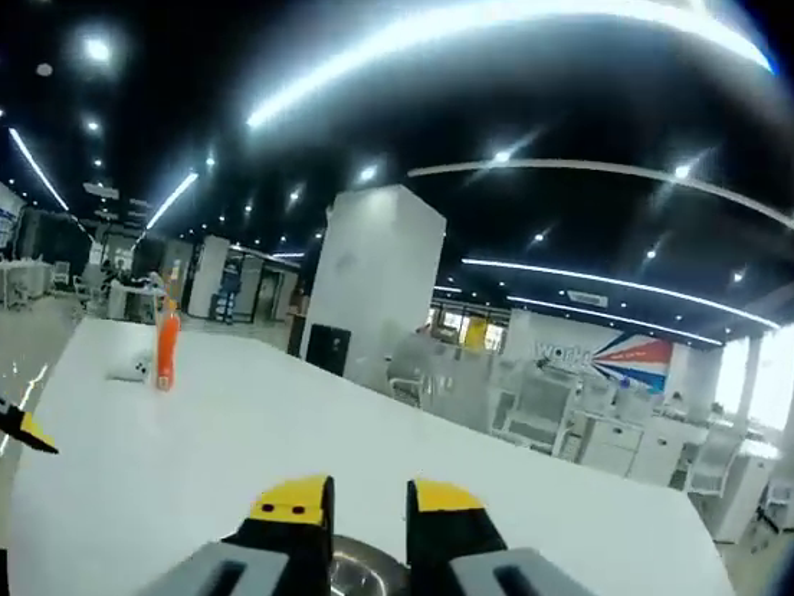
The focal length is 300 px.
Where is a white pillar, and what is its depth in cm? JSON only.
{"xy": [384, 236], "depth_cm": 308.5}
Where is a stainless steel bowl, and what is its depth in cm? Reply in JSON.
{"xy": [371, 590], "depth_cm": 18.8}
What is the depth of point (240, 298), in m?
5.931
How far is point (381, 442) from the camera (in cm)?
74.7
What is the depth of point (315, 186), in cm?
379.3
